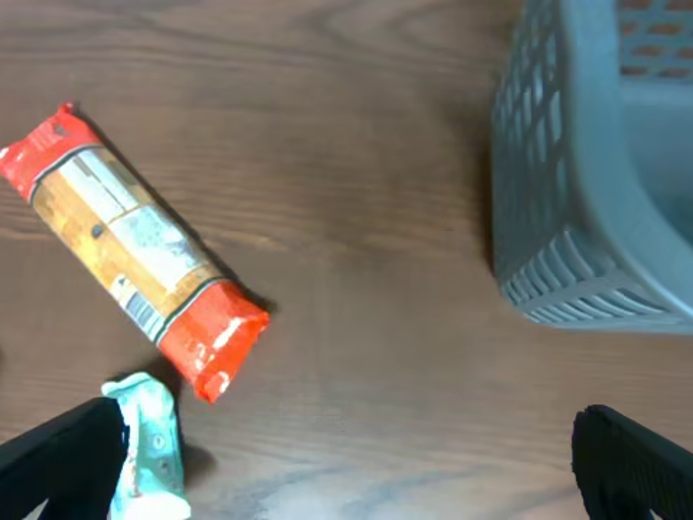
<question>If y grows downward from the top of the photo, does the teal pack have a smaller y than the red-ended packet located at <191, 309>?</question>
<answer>No.</answer>
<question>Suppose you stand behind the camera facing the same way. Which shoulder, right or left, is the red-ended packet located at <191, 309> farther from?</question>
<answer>Right.</answer>
